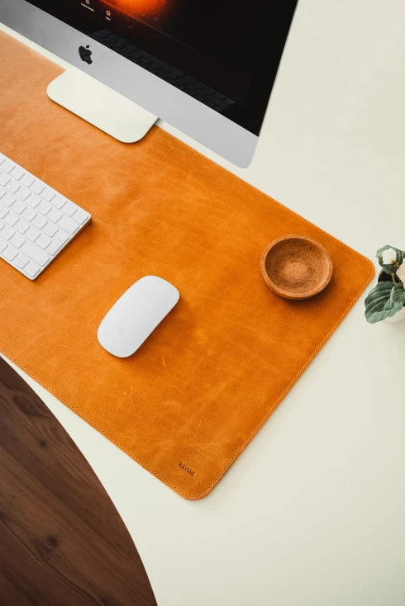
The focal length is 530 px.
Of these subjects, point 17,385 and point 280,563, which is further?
point 17,385

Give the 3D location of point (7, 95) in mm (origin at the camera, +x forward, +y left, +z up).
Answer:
(937, 343, 364)

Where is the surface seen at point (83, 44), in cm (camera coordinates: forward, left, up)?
(80, 18, 39)

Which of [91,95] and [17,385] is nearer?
[91,95]

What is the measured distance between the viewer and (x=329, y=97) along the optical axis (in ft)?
3.00

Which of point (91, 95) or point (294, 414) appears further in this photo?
point (91, 95)

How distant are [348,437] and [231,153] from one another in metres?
0.43

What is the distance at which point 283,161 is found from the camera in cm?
90

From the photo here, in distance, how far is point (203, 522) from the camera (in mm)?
697

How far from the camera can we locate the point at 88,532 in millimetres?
1479

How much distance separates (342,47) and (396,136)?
0.18m

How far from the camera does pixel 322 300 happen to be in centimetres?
81

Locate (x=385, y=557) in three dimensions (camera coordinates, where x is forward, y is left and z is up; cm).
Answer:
(69, -24, -34)

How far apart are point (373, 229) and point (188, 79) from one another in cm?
37

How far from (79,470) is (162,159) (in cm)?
100

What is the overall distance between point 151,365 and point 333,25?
2.16ft

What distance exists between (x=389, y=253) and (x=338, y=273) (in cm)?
13

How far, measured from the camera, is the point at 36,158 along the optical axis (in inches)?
35.1

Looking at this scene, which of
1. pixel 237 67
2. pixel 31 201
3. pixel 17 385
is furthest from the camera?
pixel 17 385

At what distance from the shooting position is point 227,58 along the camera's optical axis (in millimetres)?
670

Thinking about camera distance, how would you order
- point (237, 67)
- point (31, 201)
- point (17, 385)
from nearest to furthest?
1. point (237, 67)
2. point (31, 201)
3. point (17, 385)

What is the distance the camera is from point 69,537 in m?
1.47

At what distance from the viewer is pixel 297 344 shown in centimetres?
78
